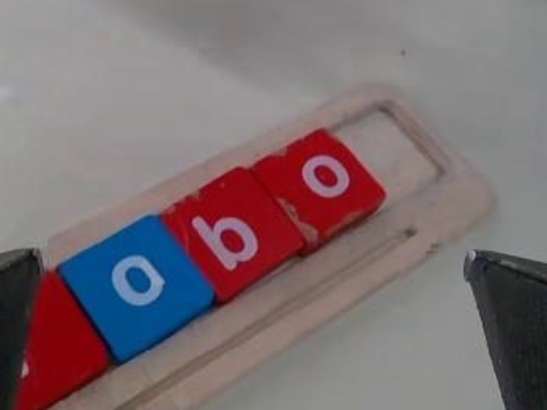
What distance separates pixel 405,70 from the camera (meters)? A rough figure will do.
0.24
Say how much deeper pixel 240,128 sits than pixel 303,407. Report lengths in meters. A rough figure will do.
0.05
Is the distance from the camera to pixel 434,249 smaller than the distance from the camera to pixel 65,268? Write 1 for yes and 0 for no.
0
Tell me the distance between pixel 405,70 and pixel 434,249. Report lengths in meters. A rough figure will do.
0.08
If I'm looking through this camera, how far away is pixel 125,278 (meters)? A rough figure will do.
0.16
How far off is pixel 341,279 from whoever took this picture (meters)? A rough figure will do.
0.19
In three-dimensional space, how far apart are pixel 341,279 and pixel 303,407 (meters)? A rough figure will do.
0.04
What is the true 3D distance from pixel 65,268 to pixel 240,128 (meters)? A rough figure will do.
0.08
